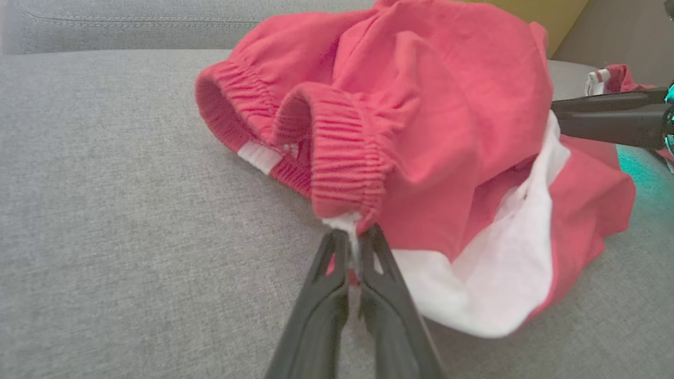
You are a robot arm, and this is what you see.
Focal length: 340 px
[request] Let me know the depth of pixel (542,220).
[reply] approx. 125 mm
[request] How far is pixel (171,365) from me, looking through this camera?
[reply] approx. 109 mm
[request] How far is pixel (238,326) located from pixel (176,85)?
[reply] approx. 174 mm
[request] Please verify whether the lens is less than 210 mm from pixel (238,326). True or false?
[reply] true
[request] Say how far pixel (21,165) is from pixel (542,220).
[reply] approx. 227 mm
